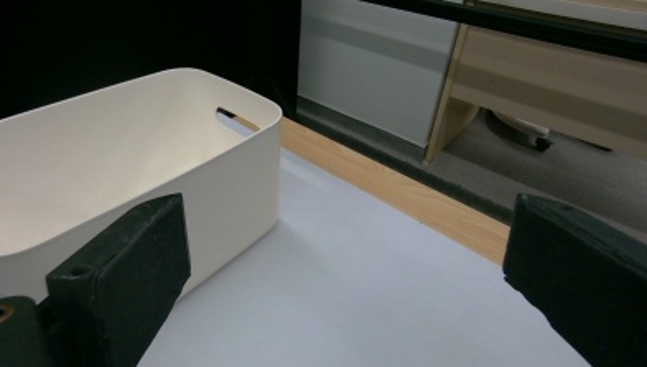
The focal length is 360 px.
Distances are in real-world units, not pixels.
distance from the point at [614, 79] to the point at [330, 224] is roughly 44.1 inches
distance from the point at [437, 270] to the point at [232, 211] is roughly 8.8 inches
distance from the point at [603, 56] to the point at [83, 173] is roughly 52.1 inches
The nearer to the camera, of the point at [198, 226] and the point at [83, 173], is the point at [198, 226].
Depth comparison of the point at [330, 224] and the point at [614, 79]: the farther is the point at [614, 79].
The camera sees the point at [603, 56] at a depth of 41.7 inches.
